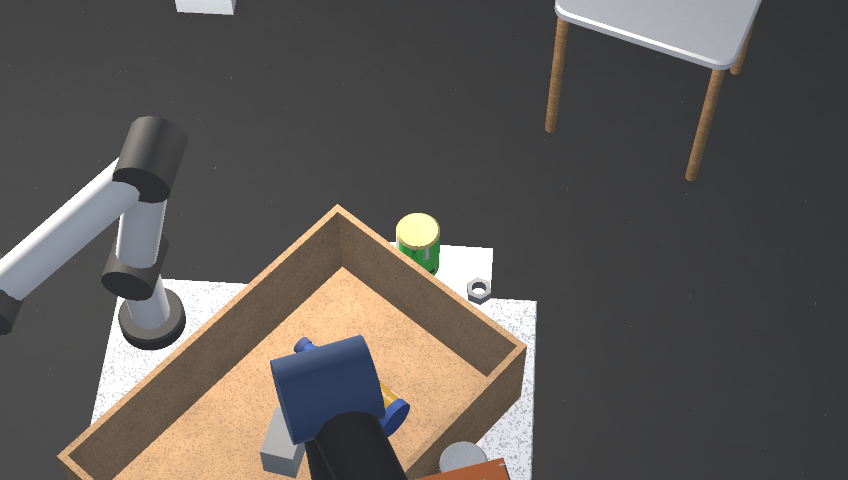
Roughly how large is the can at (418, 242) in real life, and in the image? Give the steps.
Physical size ≈ 8.4 cm
Edge pixels: (418, 213), (418, 263)
Size in the image = 263 - 213 = 50 px
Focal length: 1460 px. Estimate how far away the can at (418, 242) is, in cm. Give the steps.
Depth = focal length * physical size / size in the image = 1460 * 8.4 / 50 = 245.3 cm
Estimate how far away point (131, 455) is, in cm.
230.1
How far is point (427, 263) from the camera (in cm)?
245.5
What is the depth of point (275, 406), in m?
2.368
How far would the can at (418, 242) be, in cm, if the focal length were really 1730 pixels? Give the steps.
Depth = focal length * physical size / size in the image = 1730 * 8.4 / 50 = 290.6 cm
